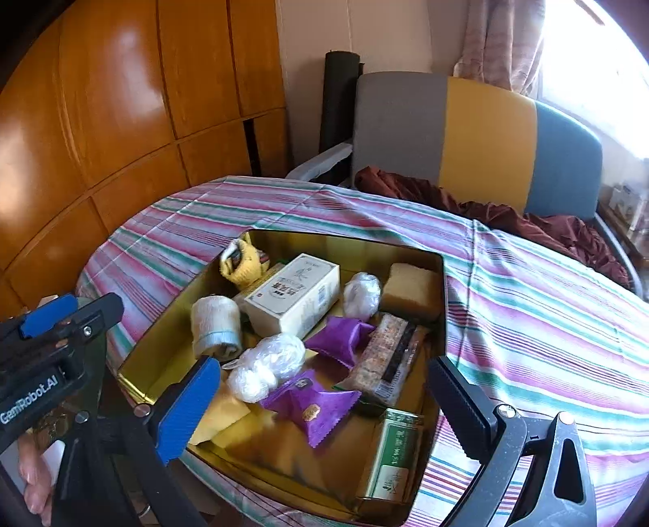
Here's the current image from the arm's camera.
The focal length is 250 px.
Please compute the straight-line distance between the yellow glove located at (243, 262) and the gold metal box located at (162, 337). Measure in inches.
5.0in
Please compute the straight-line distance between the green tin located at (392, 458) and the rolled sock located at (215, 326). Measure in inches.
7.4in
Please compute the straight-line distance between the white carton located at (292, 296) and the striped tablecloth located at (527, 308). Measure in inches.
12.2in
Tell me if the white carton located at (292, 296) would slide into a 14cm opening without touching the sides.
Yes
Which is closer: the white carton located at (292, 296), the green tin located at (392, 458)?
The green tin
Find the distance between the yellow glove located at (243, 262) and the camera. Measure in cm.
27.3cm
